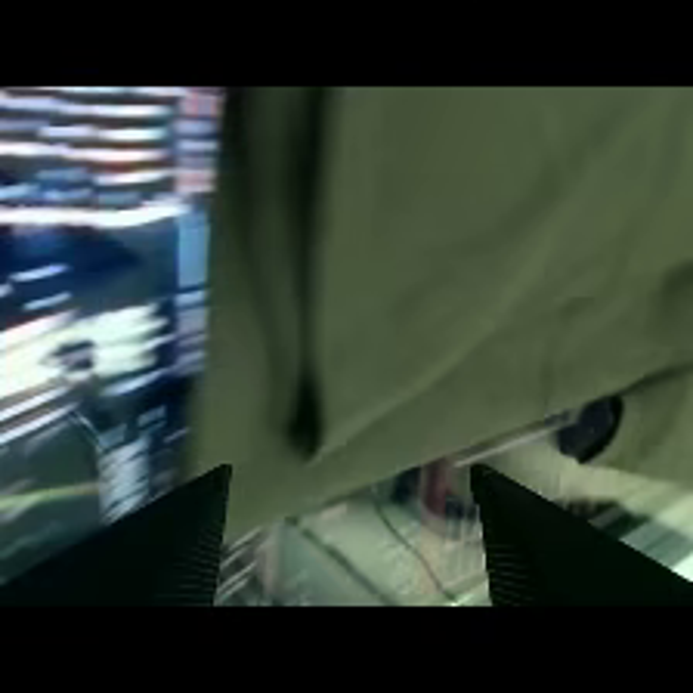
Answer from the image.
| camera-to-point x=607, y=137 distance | 295 millimeters |
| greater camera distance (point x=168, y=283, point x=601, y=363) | Point x=601, y=363 |
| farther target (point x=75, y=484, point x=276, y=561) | Point x=276, y=561 |
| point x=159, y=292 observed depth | 207 millimeters |
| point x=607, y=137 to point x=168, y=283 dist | 191 millimeters |
